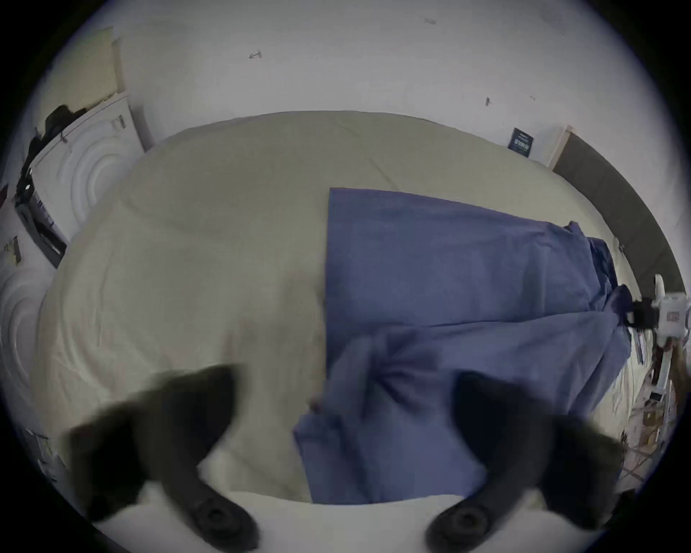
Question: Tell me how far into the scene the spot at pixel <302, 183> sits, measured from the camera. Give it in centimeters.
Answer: 24.5 centimeters.

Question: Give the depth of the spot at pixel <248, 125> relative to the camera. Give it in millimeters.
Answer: 472 millimeters.

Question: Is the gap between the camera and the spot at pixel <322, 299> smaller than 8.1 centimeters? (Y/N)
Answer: N.

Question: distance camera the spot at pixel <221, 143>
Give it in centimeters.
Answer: 37.1 centimeters.

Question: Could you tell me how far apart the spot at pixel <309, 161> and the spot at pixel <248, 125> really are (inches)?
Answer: 16.5 inches.

